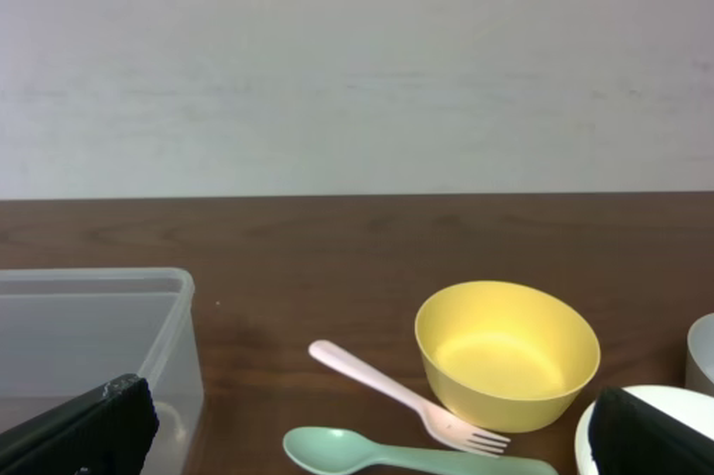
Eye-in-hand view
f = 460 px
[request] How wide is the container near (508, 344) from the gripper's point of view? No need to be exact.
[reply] 117 mm
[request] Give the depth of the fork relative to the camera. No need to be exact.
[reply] 285 mm
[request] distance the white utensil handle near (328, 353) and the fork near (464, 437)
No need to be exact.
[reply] 119 mm
